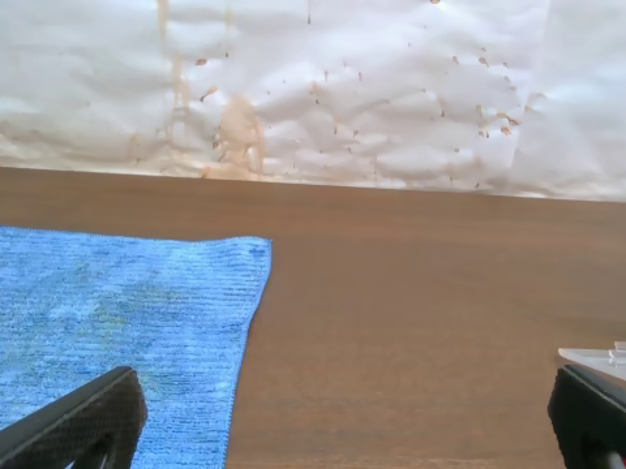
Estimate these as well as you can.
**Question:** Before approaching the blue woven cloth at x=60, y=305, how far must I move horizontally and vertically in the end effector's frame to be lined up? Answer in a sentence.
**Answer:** Move the gripper 0.247 metres to the left and 0.136 metres down.

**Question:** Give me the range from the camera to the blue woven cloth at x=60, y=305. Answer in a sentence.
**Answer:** The depth is 0.354 metres.

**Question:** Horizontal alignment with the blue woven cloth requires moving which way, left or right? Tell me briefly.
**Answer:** From what I can see, left.

